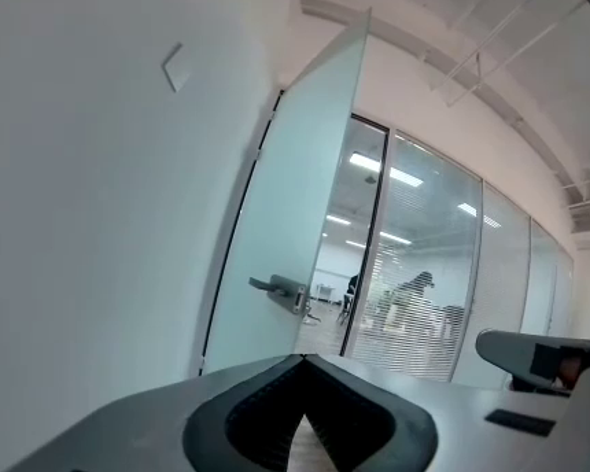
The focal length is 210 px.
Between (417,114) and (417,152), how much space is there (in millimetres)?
387

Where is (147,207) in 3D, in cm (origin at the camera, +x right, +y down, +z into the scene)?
(-38.3, -7.9, 47.7)

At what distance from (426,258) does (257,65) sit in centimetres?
164.2

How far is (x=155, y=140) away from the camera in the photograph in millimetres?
430

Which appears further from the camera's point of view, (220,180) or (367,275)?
(367,275)

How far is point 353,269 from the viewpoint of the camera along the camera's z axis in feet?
4.31

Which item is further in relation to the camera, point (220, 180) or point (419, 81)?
point (419, 81)

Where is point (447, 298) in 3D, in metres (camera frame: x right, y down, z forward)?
(1.235, 0.486, 1.398)

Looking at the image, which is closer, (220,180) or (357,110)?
(220,180)

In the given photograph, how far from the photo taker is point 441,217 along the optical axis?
4.804 feet

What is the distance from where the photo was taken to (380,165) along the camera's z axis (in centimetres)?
143.5

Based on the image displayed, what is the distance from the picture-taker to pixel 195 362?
3.637 ft

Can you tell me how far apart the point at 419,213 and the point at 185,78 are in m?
1.59

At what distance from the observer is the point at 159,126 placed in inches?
16.72

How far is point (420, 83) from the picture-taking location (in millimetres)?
1585

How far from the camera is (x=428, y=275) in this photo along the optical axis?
139.1cm

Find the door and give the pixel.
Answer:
(297, 206)

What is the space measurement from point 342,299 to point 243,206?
86.2 cm
